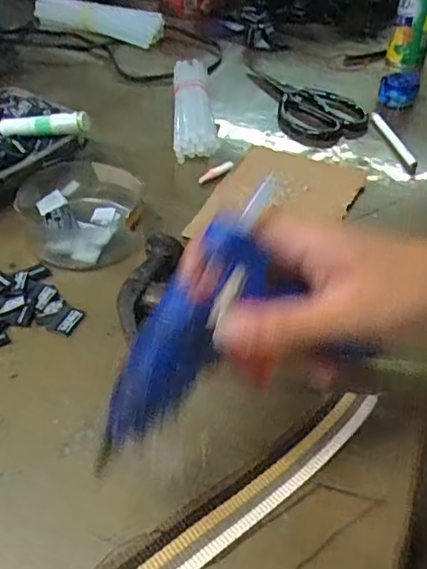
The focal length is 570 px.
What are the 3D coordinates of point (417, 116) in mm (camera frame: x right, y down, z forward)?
(288, -238, 798)

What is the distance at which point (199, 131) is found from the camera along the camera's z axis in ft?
1.87

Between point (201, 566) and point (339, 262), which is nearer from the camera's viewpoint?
point (339, 262)

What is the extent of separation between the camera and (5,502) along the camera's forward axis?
12.43 inches

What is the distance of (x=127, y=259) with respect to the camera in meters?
0.46

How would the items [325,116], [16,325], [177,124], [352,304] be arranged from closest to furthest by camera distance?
[352,304] → [16,325] → [177,124] → [325,116]

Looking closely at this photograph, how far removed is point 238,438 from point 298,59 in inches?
23.80

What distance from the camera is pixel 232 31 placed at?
0.84 m

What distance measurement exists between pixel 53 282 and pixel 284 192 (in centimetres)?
23.0

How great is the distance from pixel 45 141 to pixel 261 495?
37.8cm

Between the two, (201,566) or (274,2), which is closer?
(201,566)

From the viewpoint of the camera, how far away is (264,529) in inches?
12.10

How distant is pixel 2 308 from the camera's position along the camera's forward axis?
0.41 m

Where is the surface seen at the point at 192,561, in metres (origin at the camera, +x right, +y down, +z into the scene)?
(-0.011, 0.144, 0.292)

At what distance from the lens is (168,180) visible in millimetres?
563

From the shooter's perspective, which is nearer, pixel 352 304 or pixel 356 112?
pixel 352 304

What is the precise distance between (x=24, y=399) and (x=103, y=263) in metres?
0.13

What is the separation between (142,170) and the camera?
0.56 metres

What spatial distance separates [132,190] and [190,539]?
29.6 cm

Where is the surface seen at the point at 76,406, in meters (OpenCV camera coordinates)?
(-0.086, 0.077, 0.359)

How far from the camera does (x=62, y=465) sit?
0.33m

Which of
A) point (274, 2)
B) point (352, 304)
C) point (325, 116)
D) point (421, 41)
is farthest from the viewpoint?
point (274, 2)

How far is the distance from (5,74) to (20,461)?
0.51m
